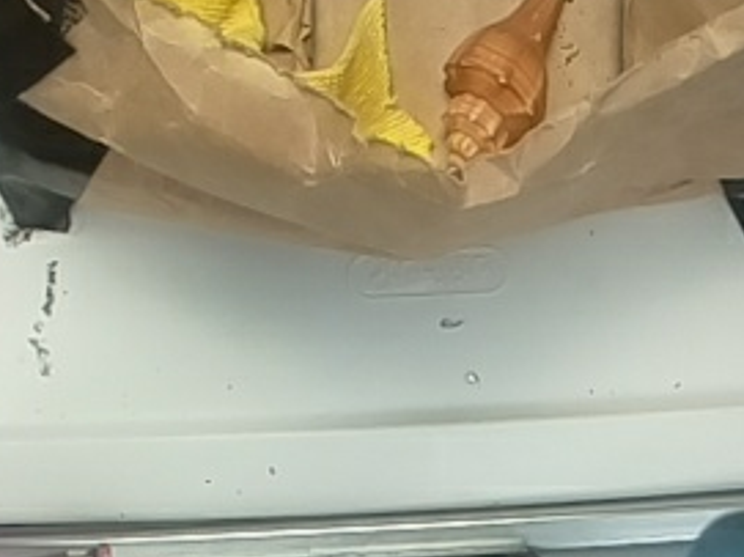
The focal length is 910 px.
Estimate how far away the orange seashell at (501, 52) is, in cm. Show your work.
True span ≈ 2.6 cm
Edges: (463, 44), (548, 63)
Apparent span = √((548 − 463)² + (63 − 44)²) = 87 px
Distance = focal length × true span / apparent span = 910 × 2.6 / 87 = 27.2 cm
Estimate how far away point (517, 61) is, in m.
0.27
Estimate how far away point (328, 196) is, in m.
0.17
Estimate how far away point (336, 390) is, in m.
0.28
